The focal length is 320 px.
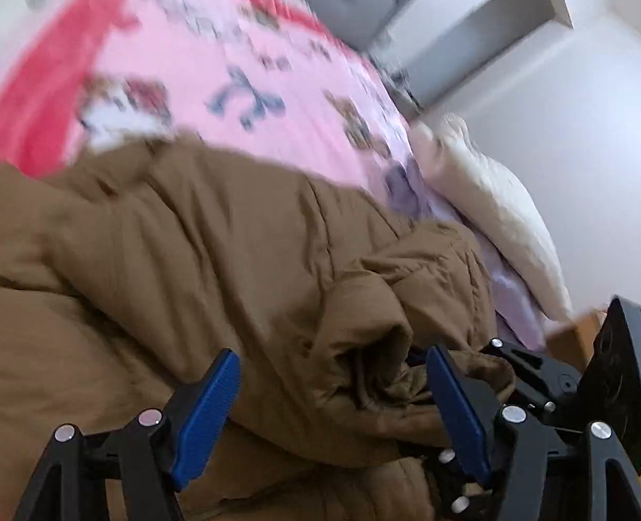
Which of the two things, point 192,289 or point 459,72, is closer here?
point 192,289

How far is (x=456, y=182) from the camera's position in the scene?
475 millimetres

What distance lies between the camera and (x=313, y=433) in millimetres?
153

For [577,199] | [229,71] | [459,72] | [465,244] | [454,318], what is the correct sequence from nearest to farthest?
[454,318]
[465,244]
[229,71]
[577,199]
[459,72]

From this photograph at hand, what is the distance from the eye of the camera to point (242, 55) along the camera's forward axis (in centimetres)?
56.5

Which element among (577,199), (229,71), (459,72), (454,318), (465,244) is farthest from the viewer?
(459,72)

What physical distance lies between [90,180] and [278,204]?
134 millimetres

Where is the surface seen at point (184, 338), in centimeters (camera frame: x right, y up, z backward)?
(-6.6, -3.7, -14.2)

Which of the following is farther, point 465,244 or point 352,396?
point 465,244

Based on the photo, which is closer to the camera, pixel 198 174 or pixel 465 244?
pixel 198 174

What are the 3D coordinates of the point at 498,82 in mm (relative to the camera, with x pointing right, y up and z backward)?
(1600, 1654, -2294)

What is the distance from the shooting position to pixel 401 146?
89.8 cm

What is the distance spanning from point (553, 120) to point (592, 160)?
48.0cm

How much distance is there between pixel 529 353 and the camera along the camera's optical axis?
0.184 metres

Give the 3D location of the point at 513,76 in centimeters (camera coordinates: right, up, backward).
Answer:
(171.3, 170.2, -218.2)

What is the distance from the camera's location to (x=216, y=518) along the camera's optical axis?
0.121m

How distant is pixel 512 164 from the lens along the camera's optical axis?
2287 mm

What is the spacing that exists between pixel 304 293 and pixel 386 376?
0.079 metres

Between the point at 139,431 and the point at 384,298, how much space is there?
10.7 cm

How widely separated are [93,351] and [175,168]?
0.117 m

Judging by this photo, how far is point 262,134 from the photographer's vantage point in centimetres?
45.5

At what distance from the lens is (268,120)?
1.608 feet

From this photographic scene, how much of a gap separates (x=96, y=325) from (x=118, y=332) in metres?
0.013
